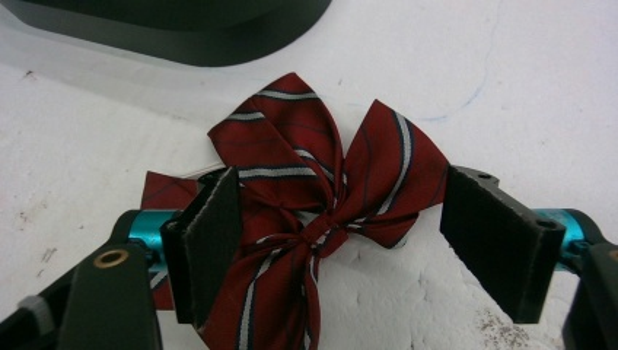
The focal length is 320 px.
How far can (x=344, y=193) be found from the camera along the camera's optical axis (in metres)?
0.142

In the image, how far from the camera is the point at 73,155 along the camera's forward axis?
19.2 centimetres

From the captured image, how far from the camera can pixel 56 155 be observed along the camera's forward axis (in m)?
0.194

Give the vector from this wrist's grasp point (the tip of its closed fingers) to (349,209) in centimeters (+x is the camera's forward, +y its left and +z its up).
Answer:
(2.5, -0.9, -0.8)

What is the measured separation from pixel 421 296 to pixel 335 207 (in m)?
0.054

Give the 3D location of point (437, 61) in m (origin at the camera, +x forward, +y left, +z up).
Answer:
(0.184, -0.076, 0.066)

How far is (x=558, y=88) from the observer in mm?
167

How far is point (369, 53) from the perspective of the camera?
0.635 feet

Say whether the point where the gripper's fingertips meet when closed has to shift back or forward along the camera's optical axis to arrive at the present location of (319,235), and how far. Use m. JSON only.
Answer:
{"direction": "forward", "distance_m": 0.022}

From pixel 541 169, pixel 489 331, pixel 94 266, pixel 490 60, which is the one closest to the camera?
pixel 94 266

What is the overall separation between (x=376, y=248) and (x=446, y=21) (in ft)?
0.488

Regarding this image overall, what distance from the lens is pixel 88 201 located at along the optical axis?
0.178m

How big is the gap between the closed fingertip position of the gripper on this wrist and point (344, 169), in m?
0.038

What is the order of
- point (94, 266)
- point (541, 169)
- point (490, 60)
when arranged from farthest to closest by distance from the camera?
1. point (490, 60)
2. point (541, 169)
3. point (94, 266)

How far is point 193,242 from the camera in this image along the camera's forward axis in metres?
0.069

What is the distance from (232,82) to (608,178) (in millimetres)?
202

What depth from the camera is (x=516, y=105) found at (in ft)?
0.546

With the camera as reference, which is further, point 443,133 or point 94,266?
point 443,133

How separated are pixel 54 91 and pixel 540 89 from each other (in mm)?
300

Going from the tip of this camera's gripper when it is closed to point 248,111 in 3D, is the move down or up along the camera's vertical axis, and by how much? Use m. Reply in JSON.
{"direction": "up", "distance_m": 0.041}

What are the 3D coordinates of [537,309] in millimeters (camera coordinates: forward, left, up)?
(71, -51, -30)

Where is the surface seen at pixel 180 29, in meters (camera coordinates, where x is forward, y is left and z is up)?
(0.182, 0.074, 0.083)

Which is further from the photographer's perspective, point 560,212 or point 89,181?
point 89,181

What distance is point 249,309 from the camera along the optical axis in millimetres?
129

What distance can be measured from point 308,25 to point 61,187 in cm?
17.9

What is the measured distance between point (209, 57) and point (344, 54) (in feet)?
0.278
